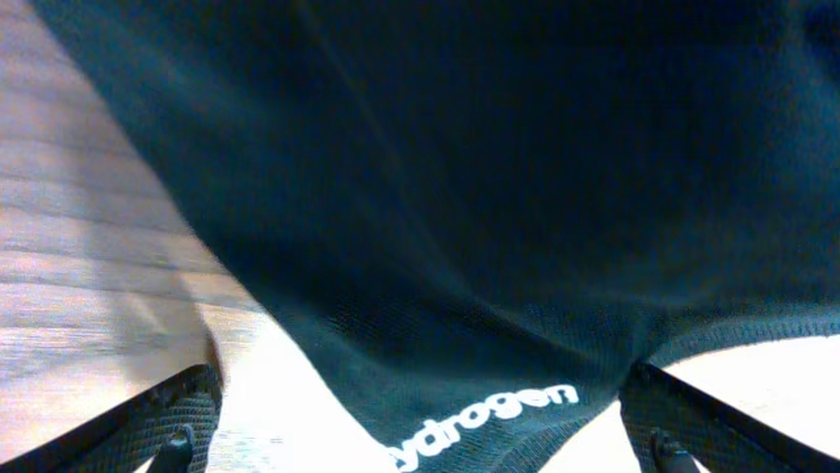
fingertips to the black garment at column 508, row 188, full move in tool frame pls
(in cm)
1.9 right / 4.1 up / 1.7 forward
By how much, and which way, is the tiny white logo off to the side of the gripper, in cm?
0.5 right
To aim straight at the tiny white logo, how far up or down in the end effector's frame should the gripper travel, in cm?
1.9 down
